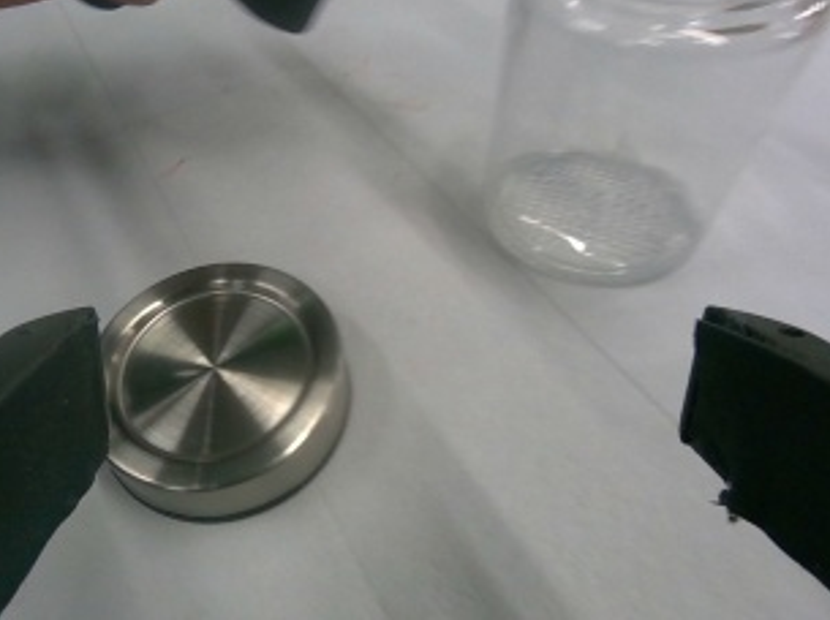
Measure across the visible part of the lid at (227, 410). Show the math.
Actual size ≈ 7.3 cm
Edge pixels: (227, 265), (227, 518)
Apparent size = 518 - 265 = 253 px
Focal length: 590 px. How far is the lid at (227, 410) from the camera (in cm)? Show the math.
Depth = focal length · actual size / apparent size = 590 · 7.3 / 253 = 17.0 cm
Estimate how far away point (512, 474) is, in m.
0.154
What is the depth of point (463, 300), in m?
0.191
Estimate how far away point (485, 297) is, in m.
0.191
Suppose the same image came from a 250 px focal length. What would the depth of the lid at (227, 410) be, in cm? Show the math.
Depth = focal length · actual size / apparent size = 250 · 7.3 / 253 = 7.2 cm
